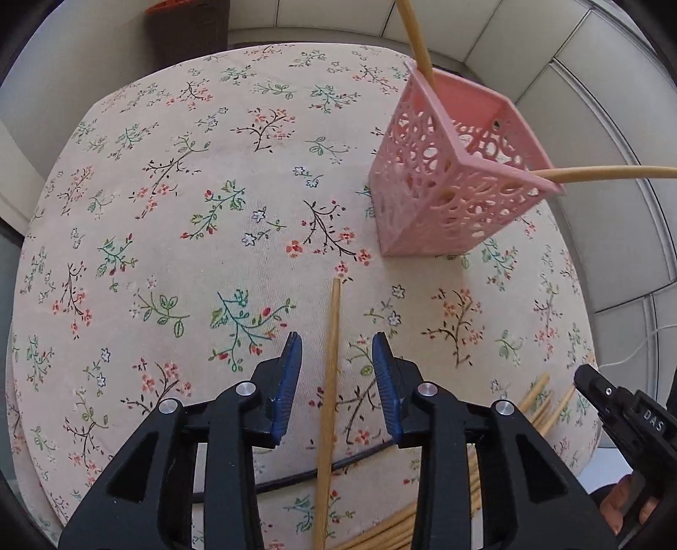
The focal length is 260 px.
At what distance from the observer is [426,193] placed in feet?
0.350

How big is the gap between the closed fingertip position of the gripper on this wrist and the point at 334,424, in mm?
50

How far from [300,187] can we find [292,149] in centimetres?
3.9

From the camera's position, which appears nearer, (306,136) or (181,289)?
(181,289)

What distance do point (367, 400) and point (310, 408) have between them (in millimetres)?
34

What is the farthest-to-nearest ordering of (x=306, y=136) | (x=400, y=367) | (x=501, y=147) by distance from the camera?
(x=306, y=136), (x=501, y=147), (x=400, y=367)

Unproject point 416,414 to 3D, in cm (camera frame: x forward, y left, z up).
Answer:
(7.1, -2.4, -4.3)

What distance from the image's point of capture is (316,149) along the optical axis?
19.0 cm

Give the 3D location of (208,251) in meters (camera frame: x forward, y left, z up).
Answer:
(0.149, 0.081, 0.016)

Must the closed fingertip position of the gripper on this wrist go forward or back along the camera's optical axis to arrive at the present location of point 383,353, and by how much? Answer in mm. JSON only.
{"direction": "back", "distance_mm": 29}

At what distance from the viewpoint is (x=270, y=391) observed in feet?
0.256

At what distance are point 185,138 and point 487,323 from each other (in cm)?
28.7

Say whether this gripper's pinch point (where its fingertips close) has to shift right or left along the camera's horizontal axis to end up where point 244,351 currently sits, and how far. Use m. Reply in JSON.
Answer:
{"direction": "left", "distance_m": 0.053}

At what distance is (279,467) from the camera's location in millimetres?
118

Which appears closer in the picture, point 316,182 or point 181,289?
point 181,289

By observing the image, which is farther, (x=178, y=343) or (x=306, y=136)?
(x=306, y=136)

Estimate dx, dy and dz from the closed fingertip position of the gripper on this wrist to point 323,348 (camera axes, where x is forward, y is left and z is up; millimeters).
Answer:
(15, 8, -6)

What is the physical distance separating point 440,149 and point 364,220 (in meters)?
0.092

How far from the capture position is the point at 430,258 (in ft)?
0.587

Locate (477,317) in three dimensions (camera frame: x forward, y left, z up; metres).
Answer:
(0.172, -0.102, -0.030)

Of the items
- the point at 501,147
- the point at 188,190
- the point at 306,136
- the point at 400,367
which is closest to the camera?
the point at 400,367

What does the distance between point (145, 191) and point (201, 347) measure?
0.128m

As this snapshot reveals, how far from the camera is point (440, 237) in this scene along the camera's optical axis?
14.7 centimetres

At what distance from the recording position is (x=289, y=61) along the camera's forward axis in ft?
0.705

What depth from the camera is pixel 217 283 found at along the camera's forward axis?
0.474 ft

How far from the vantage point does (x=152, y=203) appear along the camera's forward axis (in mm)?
150

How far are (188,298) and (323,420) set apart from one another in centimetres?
10.6
